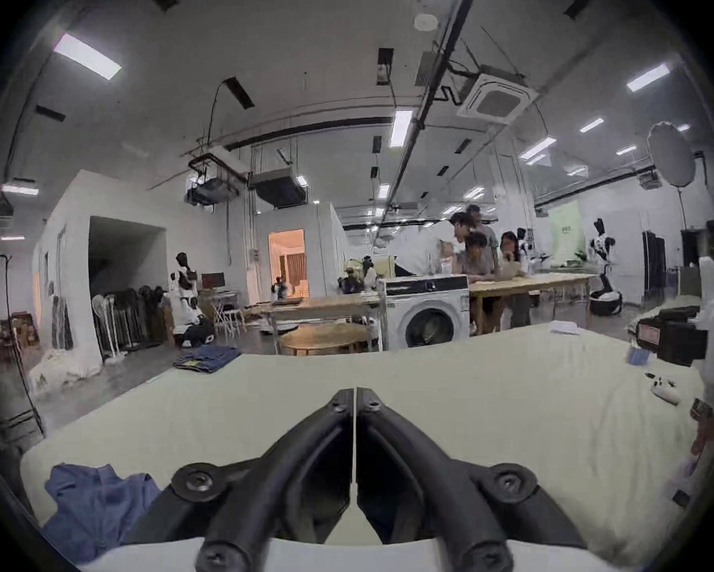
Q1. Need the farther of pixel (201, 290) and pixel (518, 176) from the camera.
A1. pixel (518, 176)

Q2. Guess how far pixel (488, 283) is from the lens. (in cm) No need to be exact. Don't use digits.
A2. one hundred seventy-one centimetres

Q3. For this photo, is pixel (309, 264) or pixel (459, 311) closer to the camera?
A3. pixel (459, 311)

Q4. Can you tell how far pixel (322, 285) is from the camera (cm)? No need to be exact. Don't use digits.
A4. six hundred thirty-two centimetres

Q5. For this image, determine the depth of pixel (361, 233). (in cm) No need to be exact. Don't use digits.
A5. eight hundred fifty-five centimetres

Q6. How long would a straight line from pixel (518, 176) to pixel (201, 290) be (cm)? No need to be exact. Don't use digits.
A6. nine hundred twenty-nine centimetres

